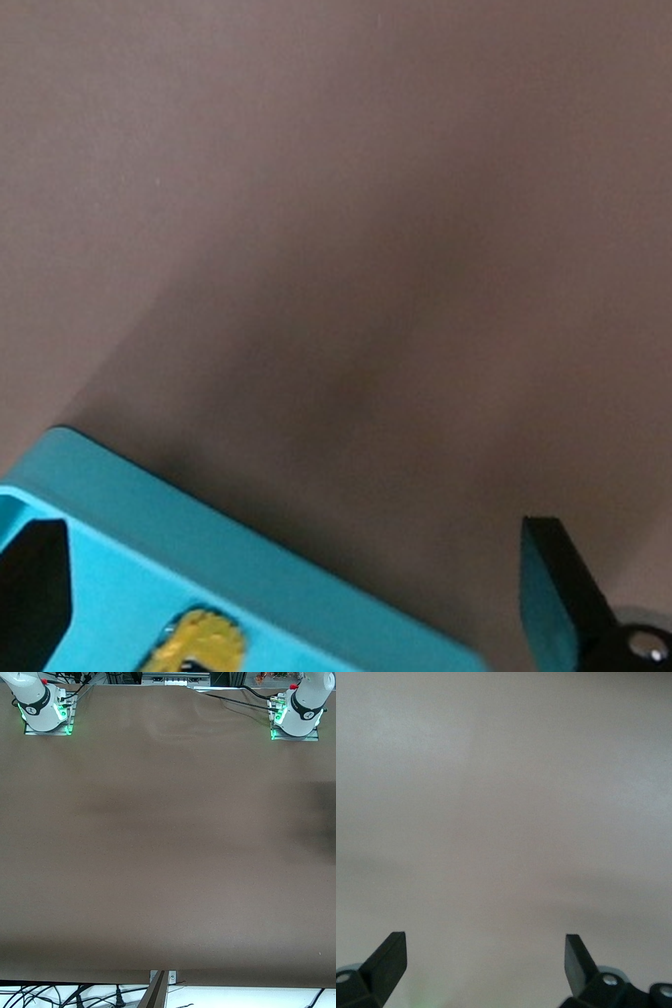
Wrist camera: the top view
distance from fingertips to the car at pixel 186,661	32.0 cm
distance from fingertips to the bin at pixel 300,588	26.5 cm
